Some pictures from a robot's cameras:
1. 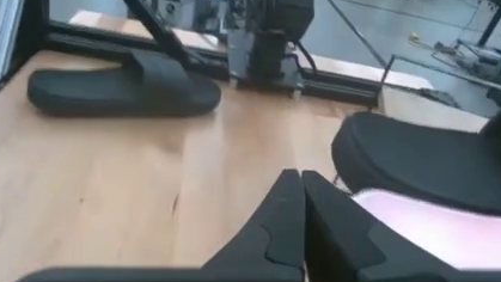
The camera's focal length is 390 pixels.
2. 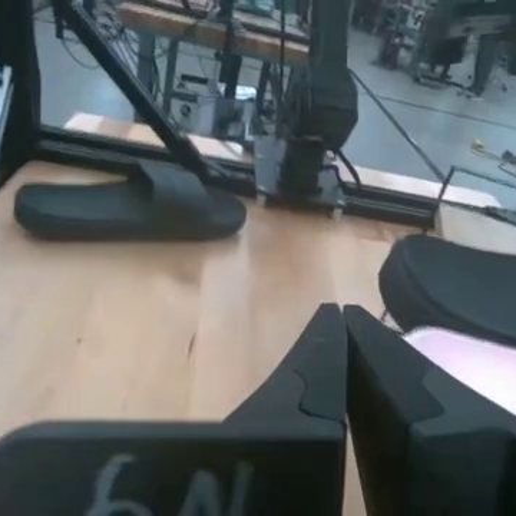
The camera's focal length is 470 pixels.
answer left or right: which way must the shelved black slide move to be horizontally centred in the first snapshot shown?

right

